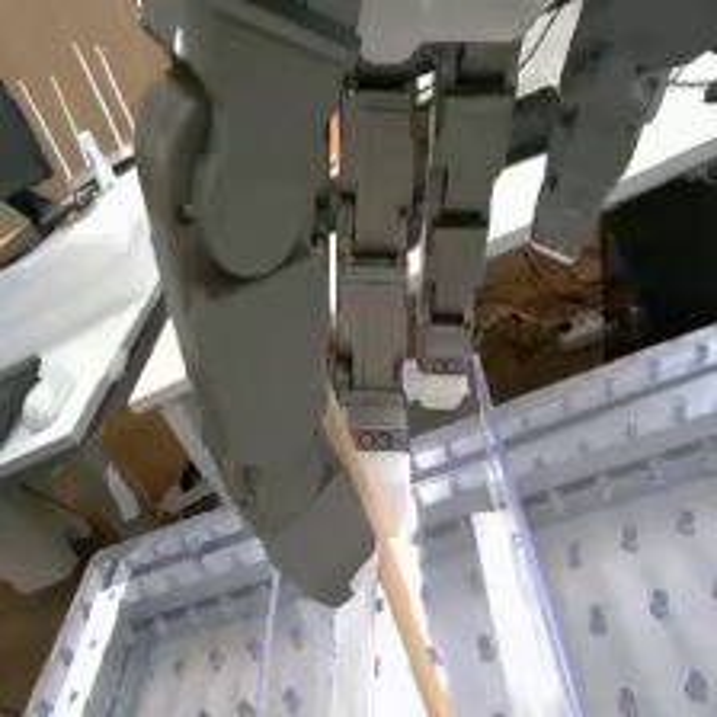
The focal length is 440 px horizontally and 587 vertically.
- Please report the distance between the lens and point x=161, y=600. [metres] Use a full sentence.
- The camera sees point x=161, y=600 at a depth of 0.313 m.
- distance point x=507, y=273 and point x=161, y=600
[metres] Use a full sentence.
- Measured in 3D, the distance from point x=507, y=273 to point x=161, y=600 is 1.653 m.
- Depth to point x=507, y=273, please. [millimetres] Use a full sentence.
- In this image, the depth of point x=507, y=273 is roughly 1751 mm.
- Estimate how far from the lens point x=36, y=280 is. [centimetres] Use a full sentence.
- Measured from the camera, point x=36, y=280 is 85.3 cm away.
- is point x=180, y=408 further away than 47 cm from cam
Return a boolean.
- true
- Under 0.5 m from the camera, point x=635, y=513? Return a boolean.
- true
